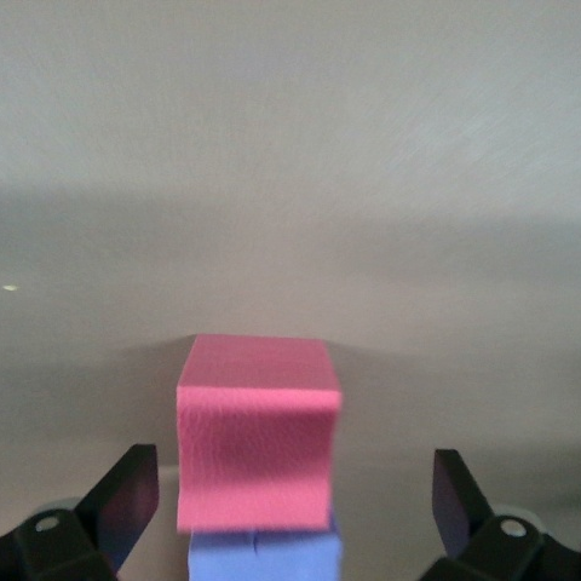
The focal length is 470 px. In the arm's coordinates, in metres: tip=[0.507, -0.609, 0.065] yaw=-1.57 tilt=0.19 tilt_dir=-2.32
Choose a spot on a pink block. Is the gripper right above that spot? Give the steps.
Pink block: at (258, 398)
Where the gripper would land: (294, 458)
Offset right in the picture ≈ -0.012 m
Offset up in the picture ≈ 0.025 m
Picture right, in the arm's axes = (cos(yaw), sin(yaw)) = (cos(-1.57), sin(-1.57)) = (0.001, -1.000)
Picture up, in the arm's axes = (-sin(yaw), cos(yaw)) = (1.000, 0.001)
Move = offset right × picture right + offset up × picture up = -0.012 × (0.001, -1.000) + 0.025 × (1.000, 0.001) = (0.025, 0.012) m
New position = tip + move = (0.507, -0.609) + (0.025, 0.012) = (0.532, -0.597) m
Distance to move = √(0.025² + 0.012²) = 0.028 m
Lined up (within 0.02 m)? 0.028 ≥ 0.02, so no
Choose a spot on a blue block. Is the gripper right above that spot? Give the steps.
Blue block: at (256, 556)
Where the gripper would land: (294, 458)
Offset right in the picture ≈ -0.016 m
Offset up in the picture ≈ -0.045 m
Picture right, in the arm's axes = (cos(yaw), sin(yaw)) = (cos(-1.57), sin(-1.57)) = (0.001, -1.000)
Picture up, in the arm's axes = (-sin(yaw), cos(yaw)) = (1.000, 0.001)
Move = offset right × picture right + offset up × picture up = -0.016 × (0.001, -1.000) + (-0.045) × (1.000, 0.001) = (-0.045, 0.016) m
New position = tip + move = (0.507, -0.609) + (-0.045, 0.016) = (0.462, -0.593) m
Distance to move = √((-0.045)² + 0.016²) = 0.048 m
Lined up (within 0.02 m)? 0.048 ≥ 0.02, so no
